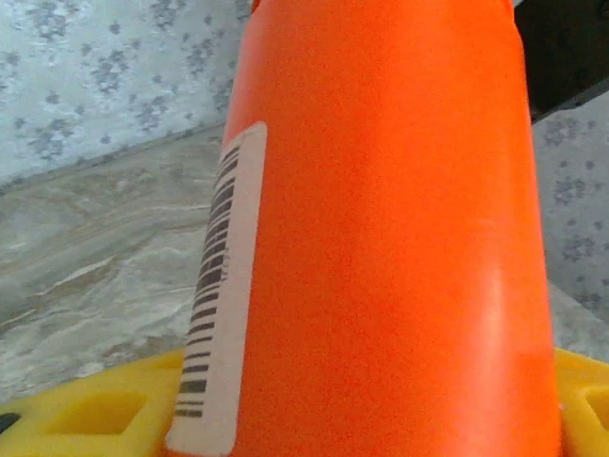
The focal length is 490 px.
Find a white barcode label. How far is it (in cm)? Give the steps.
Pixel: (207, 400)
Endpoints: (198, 453), (260, 123)
Size in pixels = √((260 - 198)² + (453 - 123)²) = 336 px
Real size ≈ 4.1 cm
Depth = focal length × real size / size in pixels = 490 × 4.1 / 336 = 6.0 cm
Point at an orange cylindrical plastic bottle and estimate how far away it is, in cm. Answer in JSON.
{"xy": [400, 365], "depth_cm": 5.2}
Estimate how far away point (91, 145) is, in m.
0.513
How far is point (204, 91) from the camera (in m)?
0.612
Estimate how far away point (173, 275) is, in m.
0.441
